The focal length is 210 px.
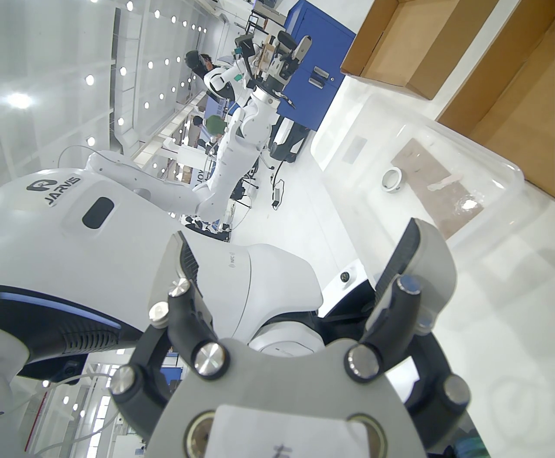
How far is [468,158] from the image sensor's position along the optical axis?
0.290 metres

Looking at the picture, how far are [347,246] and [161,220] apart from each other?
1390mm

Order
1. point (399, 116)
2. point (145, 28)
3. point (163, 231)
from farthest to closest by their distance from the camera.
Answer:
1. point (145, 28)
2. point (399, 116)
3. point (163, 231)

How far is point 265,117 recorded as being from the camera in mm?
551

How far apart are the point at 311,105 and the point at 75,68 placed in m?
4.470

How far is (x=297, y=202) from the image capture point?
2433 millimetres

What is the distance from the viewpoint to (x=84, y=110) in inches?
141.34

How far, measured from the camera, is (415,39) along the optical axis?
0.425 metres

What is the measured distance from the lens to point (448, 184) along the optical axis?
1.011 feet

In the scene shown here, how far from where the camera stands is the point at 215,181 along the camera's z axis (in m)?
0.645

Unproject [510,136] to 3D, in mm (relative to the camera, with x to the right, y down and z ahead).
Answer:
(283, -104, 243)

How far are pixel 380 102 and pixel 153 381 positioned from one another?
17.90 inches

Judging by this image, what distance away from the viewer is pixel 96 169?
432mm

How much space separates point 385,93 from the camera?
0.477 metres

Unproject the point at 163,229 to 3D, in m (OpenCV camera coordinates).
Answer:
(-0.215, 0.018, 0.360)

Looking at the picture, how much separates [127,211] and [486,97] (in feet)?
1.816

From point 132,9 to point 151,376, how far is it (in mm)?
6354

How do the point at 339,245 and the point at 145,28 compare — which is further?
the point at 145,28

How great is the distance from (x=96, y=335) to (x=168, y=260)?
304 mm

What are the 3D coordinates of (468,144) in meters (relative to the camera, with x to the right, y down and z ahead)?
(0.192, -0.079, 0.210)

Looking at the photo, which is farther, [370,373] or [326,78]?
[326,78]

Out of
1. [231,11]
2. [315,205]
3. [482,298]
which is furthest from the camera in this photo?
[231,11]

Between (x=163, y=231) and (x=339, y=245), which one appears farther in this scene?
(x=339, y=245)
